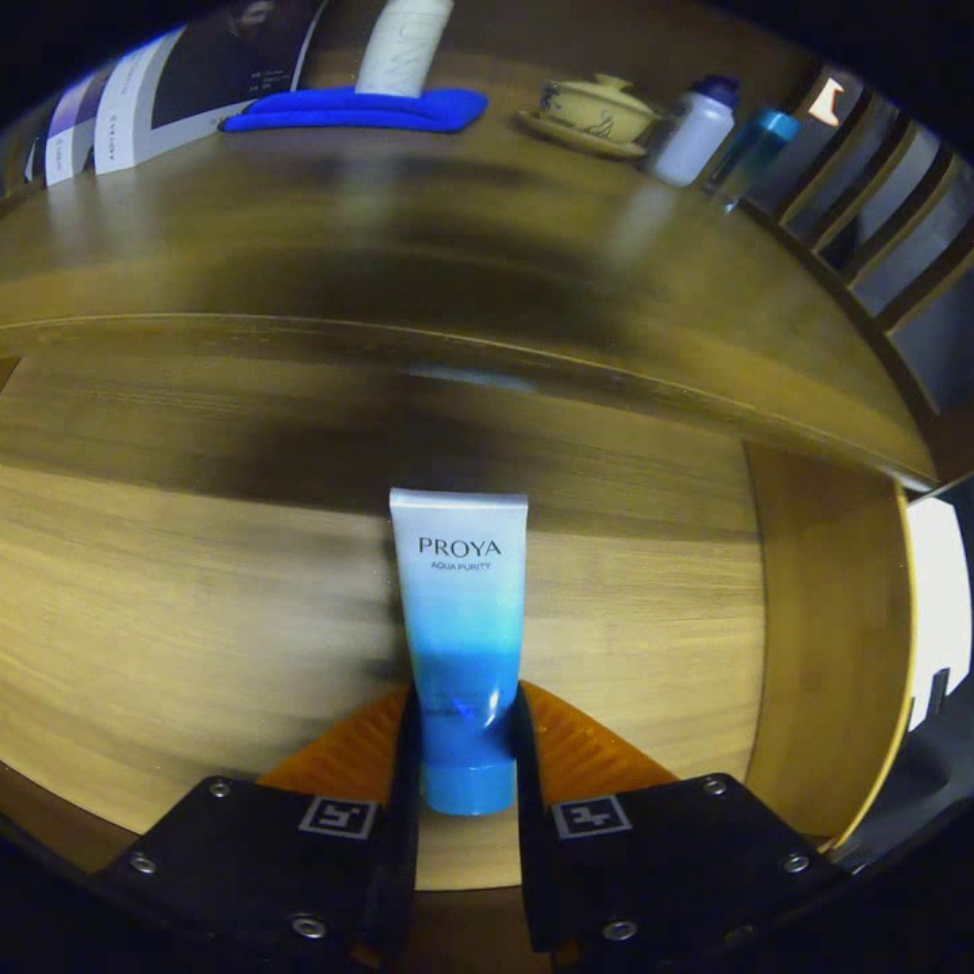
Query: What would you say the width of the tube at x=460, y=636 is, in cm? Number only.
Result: 3.3
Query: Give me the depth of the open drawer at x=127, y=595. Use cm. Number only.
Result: 15.3
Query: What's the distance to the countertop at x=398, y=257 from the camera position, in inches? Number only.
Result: 3.6
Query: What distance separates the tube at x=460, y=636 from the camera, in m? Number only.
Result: 0.119
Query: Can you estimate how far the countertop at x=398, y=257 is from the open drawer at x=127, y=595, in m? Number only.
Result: 0.189
